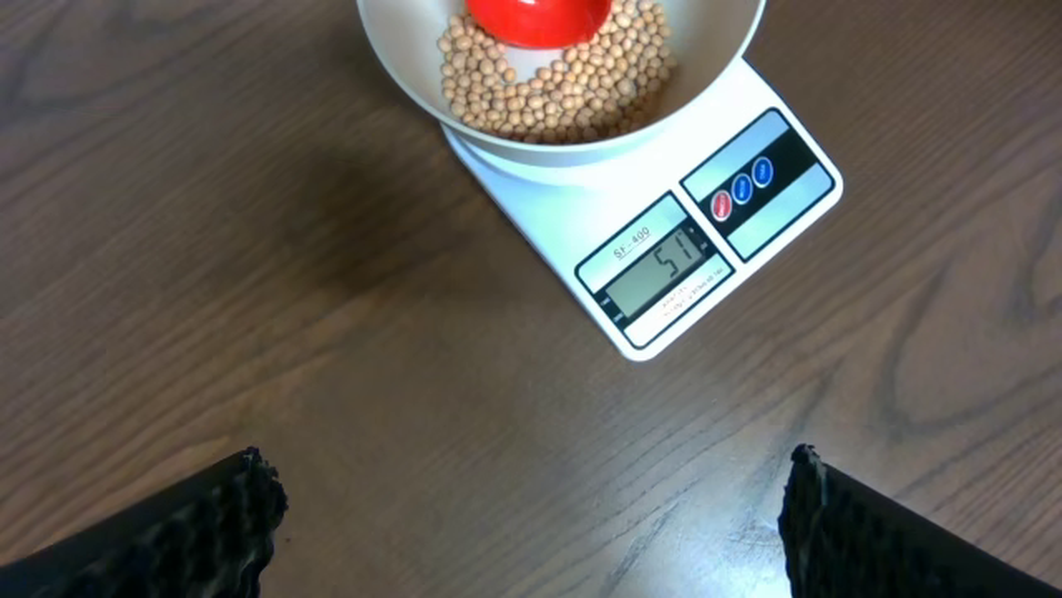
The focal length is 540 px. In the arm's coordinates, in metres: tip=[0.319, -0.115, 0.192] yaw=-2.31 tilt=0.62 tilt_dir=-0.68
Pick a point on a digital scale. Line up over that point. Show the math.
Digital scale: pixel (654, 225)
Where the gripper would land: (550, 420)
Error right in the picture: about 0.055 m
Error up in the picture: about 0.103 m
Picture right, in the arm's axes = (cos(yaw), sin(yaw)) = (cos(-2.31), sin(-2.31)) = (-0.674, -0.739)
Picture up, in the arm's axes = (-sin(yaw), cos(yaw)) = (0.739, -0.674)
Move = error right * picture right + error up * picture up = 0.055 * (-0.674, -0.739) + 0.103 * (0.739, -0.674) = (0.039, -0.110) m
Target = tip + move = (0.319, -0.115) + (0.039, -0.110) = (0.358, -0.225) m
Distance to move = sqrt(0.039^2 + (-0.110)^2) = 0.117 m
Lined up before the move (within 0.02 m)? 0.117 >= 0.02, so no
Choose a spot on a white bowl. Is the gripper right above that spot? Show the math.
White bowl: pixel (392, 34)
Where the gripper would land: (550, 420)
Error right in the picture: about -0.068 m
Error up in the picture: about 0.169 m
Picture right, in the arm's axes = (cos(yaw), sin(yaw)) = (cos(-2.31), sin(-2.31)) = (-0.674, -0.739)
Picture up, in the arm's axes = (-sin(yaw), cos(yaw)) = (0.739, -0.674)
Move = error right * picture right + error up * picture up = -0.068 * (-0.674, -0.739) + 0.169 * (0.739, -0.674) = (0.171, -0.064) m
Target = tip + move = (0.319, -0.115) + (0.171, -0.064) = (0.490, -0.179) m
Distance to move = sqrt(0.171^2 + (-0.064)^2) = 0.183 m
Lined up (within 0.02 m)? 0.183 >= 0.02, so no
